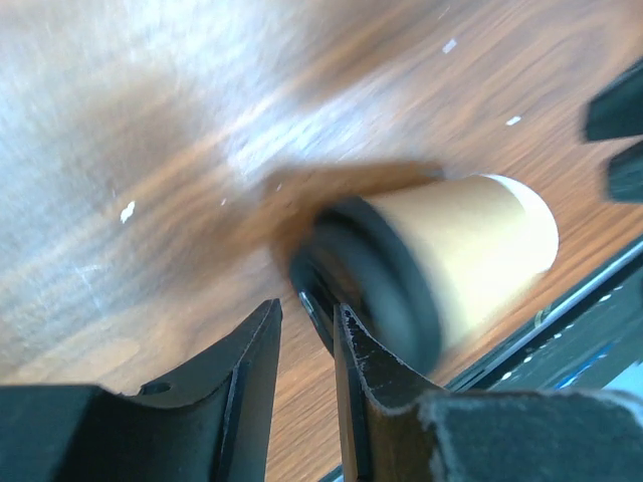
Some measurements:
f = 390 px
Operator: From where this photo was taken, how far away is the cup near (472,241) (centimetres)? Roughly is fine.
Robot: The cup near (472,241) sits about 16 cm away.
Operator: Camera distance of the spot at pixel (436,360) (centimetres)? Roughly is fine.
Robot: I'd estimate 15 cm.
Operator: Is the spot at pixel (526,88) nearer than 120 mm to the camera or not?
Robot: No.
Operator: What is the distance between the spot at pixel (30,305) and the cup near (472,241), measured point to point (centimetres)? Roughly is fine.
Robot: approx 19 cm
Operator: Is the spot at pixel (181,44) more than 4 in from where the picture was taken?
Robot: Yes.
